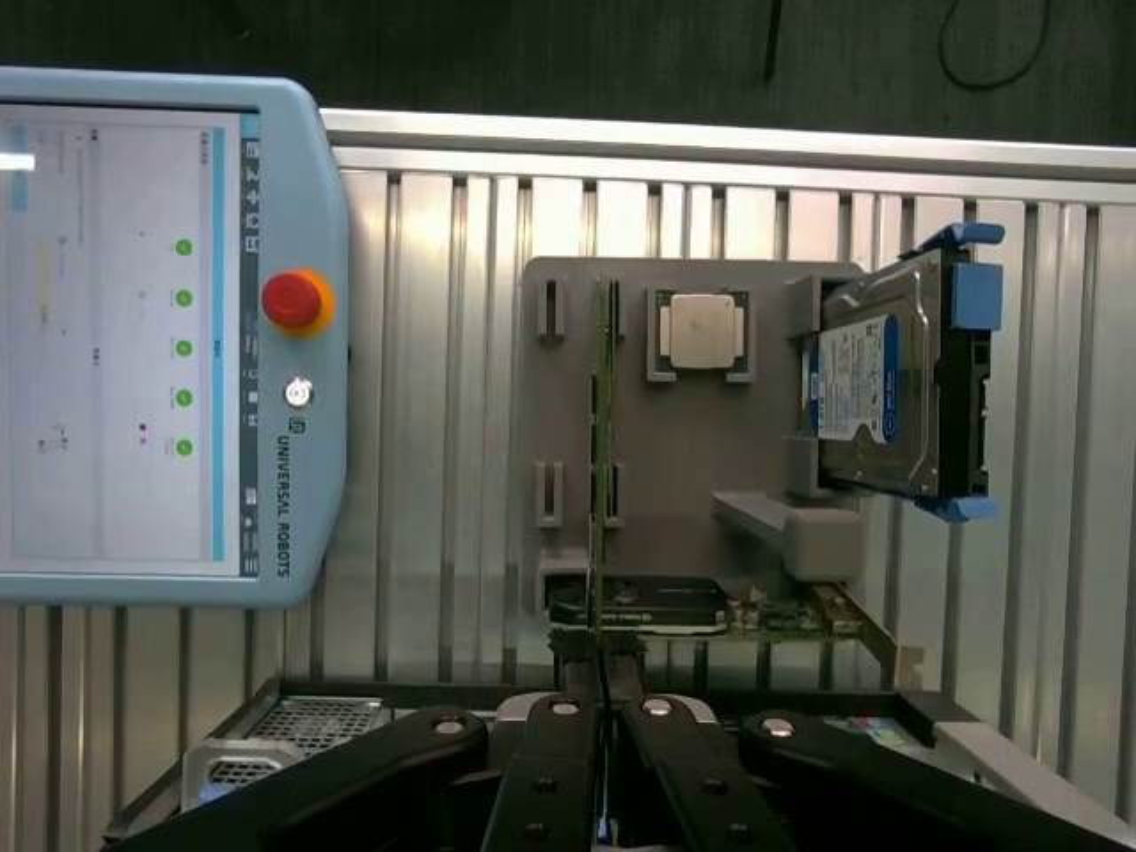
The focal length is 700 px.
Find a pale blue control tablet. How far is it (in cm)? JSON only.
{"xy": [162, 339], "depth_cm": 38.9}
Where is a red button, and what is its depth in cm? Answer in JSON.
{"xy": [297, 299], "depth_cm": 36.6}
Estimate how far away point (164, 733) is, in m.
0.426
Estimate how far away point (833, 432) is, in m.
0.374
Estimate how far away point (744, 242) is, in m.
0.430
